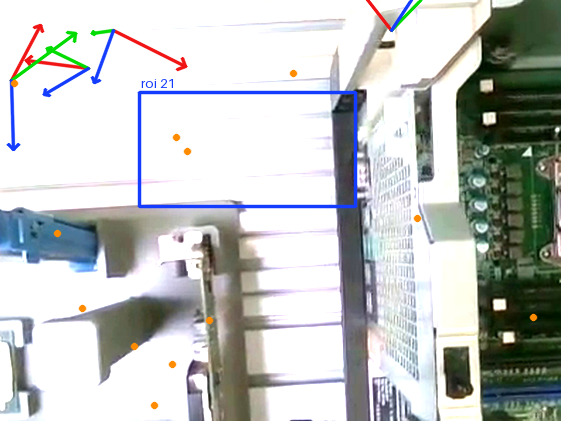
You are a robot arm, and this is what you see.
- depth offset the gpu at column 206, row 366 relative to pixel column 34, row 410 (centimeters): -5.3
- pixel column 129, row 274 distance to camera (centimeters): 36.9
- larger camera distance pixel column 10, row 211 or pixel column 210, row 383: pixel column 210, row 383
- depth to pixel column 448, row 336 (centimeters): 20.6
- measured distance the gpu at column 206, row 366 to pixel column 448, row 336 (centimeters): 14.9
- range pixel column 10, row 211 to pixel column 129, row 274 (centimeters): 15.0
